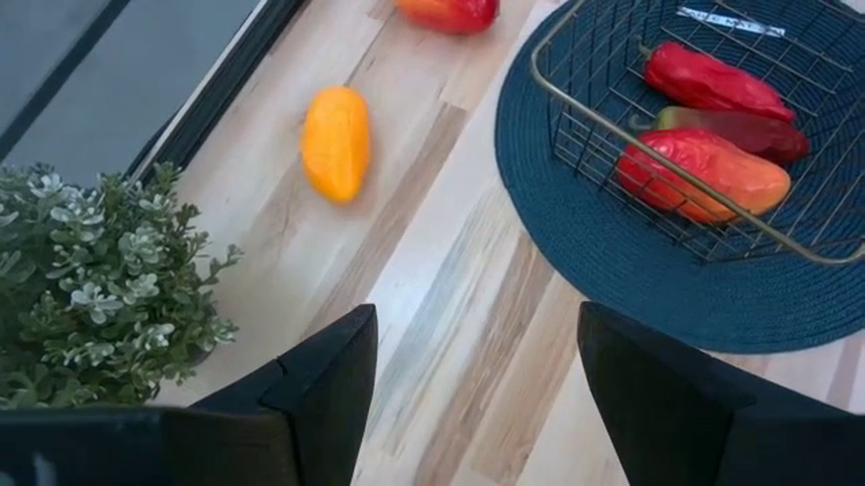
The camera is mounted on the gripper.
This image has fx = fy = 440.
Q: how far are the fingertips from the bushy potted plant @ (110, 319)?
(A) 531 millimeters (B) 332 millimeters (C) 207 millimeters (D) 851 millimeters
(C) 207 millimeters
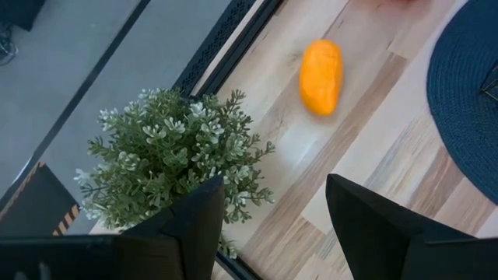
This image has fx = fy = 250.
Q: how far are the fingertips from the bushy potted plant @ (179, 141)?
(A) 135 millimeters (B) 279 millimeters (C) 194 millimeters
(A) 135 millimeters
